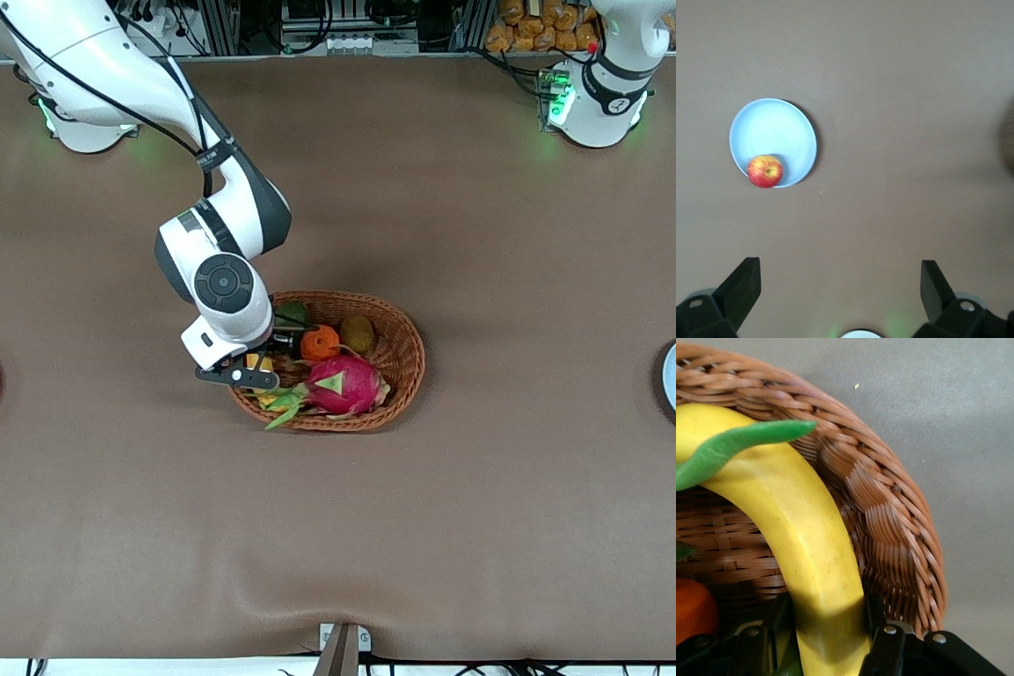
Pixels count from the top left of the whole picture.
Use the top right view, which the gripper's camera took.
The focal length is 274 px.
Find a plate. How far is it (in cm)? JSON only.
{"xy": [776, 130], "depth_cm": 61.6}
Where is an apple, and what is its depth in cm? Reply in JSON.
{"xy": [764, 171], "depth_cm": 58.6}
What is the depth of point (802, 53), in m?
0.582
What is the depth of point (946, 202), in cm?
62.4
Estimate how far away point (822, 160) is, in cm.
62.8
